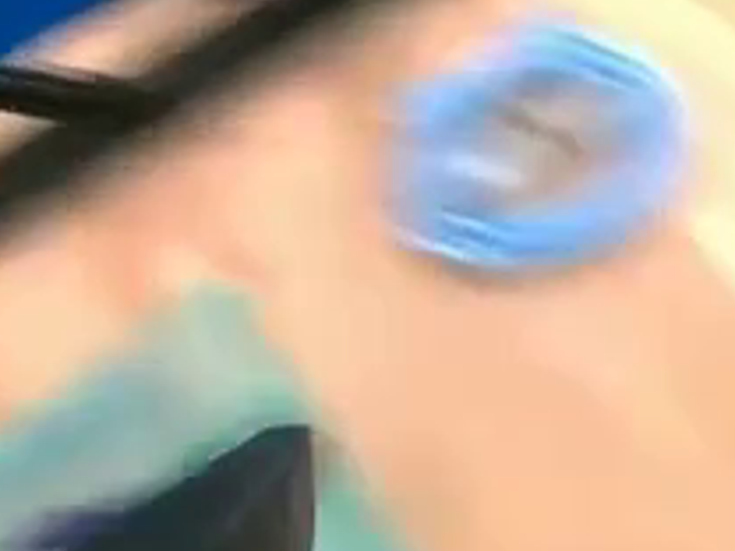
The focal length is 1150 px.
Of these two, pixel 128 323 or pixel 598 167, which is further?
pixel 128 323

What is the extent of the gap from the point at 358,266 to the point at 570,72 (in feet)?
0.499

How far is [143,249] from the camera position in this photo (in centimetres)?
66.6

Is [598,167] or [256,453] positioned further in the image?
[598,167]

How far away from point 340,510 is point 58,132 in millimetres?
367

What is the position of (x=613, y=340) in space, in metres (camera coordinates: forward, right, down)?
(0.491, 0.108, 0.028)

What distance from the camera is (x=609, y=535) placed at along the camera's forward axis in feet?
1.426

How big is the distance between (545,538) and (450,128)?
0.805ft

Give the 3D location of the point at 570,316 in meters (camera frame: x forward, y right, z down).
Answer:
(0.509, 0.092, 0.018)

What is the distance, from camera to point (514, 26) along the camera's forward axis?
65.8 cm

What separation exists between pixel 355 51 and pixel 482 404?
29.0 cm

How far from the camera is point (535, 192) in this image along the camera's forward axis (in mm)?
564

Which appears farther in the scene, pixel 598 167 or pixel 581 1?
pixel 581 1

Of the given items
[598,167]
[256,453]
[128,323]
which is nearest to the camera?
[256,453]

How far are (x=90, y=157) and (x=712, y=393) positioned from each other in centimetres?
42.7

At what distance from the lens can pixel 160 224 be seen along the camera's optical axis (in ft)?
2.213

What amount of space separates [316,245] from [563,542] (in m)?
0.230

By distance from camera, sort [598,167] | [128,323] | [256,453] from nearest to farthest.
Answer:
1. [256,453]
2. [598,167]
3. [128,323]

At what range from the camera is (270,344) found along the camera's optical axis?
1.890 ft

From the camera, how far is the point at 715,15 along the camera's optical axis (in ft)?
1.945

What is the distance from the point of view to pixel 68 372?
2.056 ft

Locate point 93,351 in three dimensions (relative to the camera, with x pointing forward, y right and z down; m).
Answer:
(0.629, -0.145, 0.041)

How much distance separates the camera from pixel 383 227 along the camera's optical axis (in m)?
0.595
